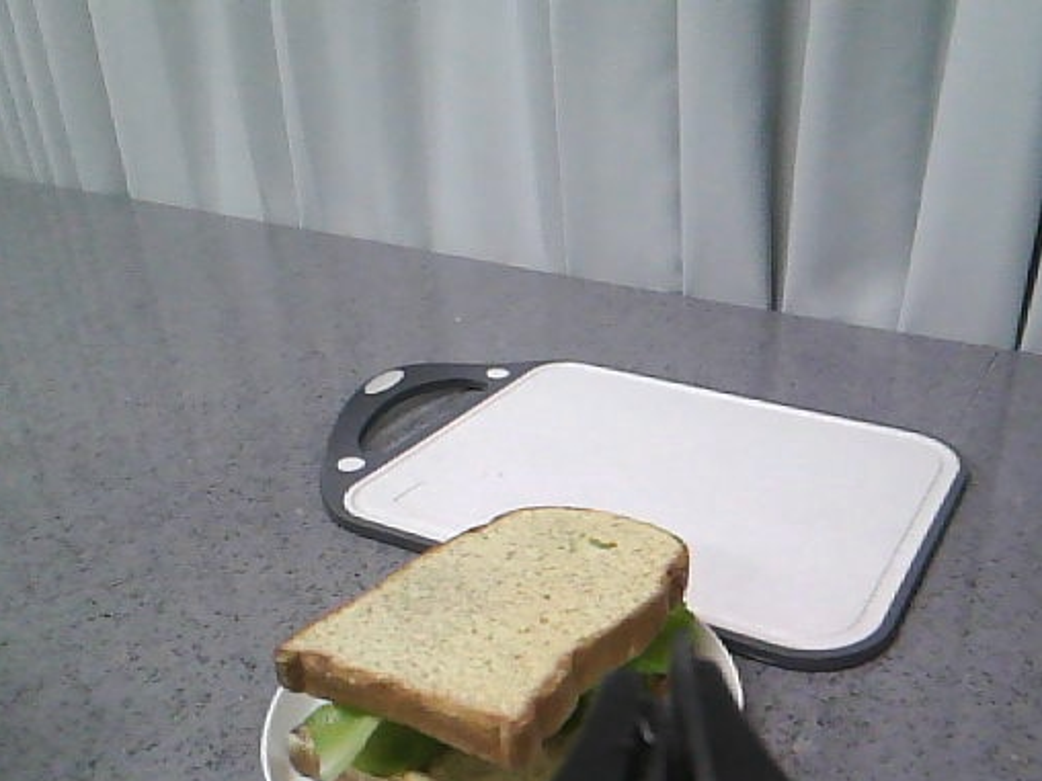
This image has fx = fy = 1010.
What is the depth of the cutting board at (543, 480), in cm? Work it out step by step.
Real size ≈ 35.2 cm
Edges: (332, 434), (923, 565)
Size in the image = √((923 - 332)² + (565 - 434)²) = 605 px
Distance = focal length · real size / size in the image = 1010 · 35.2 / 605 = 58.8 cm
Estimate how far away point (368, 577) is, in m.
0.506
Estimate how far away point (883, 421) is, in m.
0.663
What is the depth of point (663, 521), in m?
0.541
